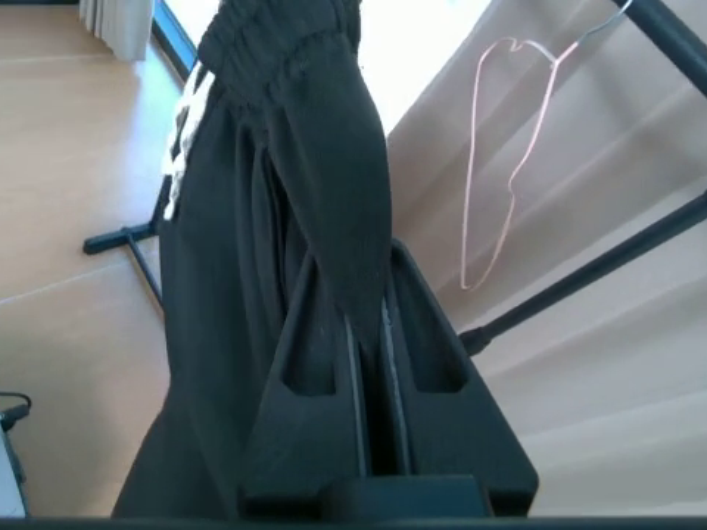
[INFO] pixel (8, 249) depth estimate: 113.3 centimetres
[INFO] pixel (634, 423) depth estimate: 81.1 centimetres
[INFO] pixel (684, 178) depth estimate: 63.1 centimetres
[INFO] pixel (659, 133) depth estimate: 65.7 centimetres
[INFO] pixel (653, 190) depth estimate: 66.4 centimetres
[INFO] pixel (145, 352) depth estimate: 116.2 centimetres
